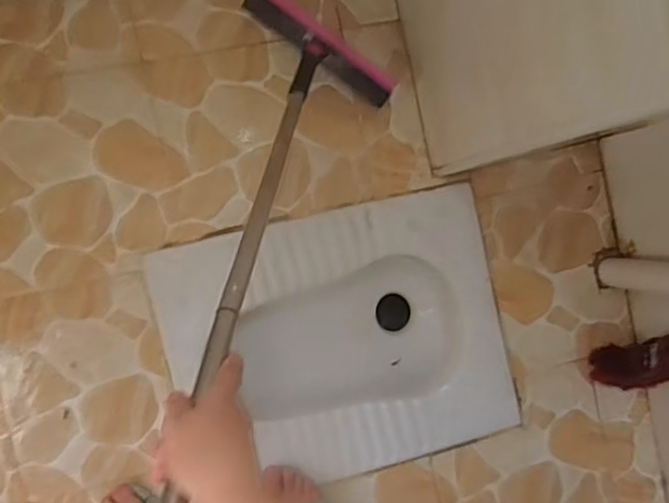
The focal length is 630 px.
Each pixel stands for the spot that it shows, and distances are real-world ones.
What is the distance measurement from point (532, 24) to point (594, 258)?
532mm

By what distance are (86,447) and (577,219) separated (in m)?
0.84

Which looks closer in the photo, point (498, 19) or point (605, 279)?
point (498, 19)

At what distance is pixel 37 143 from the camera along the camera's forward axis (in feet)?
3.02

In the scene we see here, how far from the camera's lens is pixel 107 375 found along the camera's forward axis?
3.073ft

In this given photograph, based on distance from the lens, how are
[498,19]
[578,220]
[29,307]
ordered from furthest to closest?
[578,220], [29,307], [498,19]

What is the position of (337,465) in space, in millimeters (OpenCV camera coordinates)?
(5, 335, 981)

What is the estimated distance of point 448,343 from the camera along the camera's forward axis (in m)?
1.10

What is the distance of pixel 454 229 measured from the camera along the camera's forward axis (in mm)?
994

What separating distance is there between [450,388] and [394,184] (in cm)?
33.8

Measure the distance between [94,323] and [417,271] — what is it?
1.809ft

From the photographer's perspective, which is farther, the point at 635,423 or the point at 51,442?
the point at 635,423

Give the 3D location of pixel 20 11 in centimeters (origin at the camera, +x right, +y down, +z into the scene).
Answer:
(-44.8, -34.4, 91.2)

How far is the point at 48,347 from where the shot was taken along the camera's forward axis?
0.93m

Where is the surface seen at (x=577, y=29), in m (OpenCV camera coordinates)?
(0.207, -0.188, 0.528)

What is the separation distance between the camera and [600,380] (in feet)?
3.34

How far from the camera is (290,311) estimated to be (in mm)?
1120

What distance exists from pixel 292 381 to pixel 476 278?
370mm

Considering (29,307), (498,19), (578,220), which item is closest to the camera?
(498,19)

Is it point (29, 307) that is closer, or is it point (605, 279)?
point (29, 307)

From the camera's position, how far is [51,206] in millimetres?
925

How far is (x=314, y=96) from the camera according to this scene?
953 millimetres

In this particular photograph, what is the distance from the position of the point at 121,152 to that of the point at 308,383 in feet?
1.63
